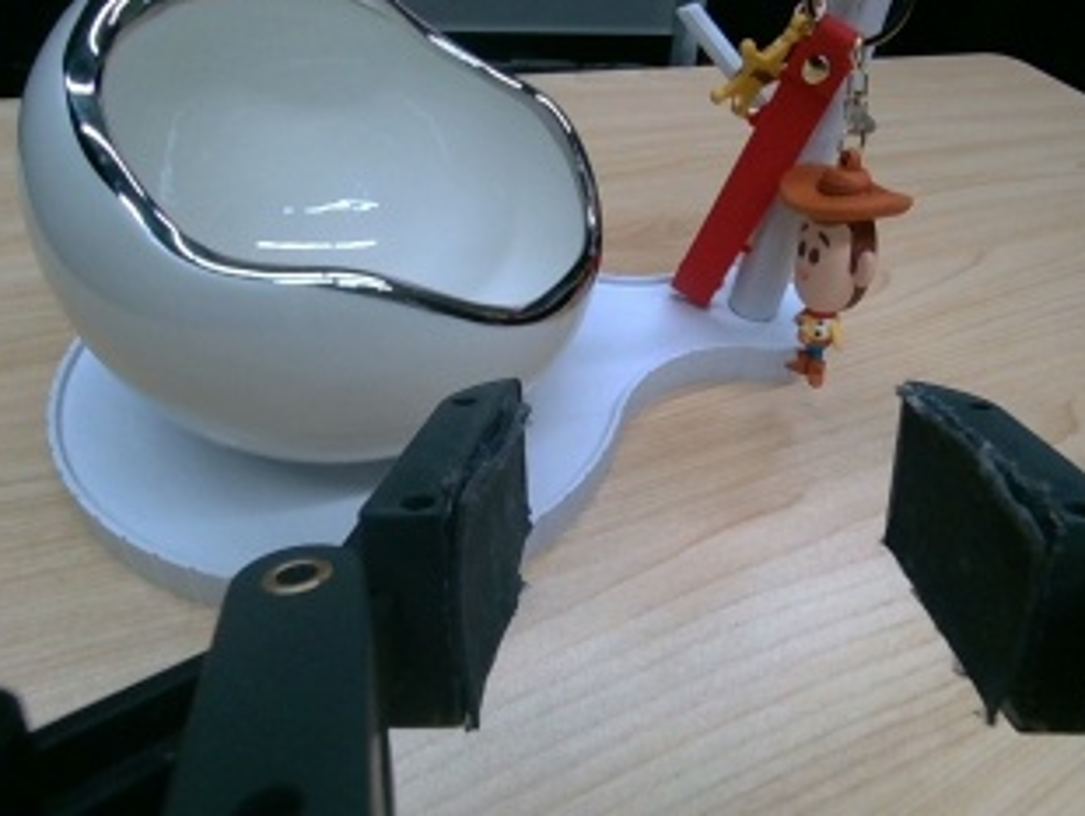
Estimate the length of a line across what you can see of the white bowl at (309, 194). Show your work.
Actual size ≈ 12.9 cm
Edges: (29, 218), (596, 218)
Apparent size = 596 - 29 = 567 px
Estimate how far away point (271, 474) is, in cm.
20.7
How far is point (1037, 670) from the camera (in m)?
0.074
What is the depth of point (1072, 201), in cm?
43.9
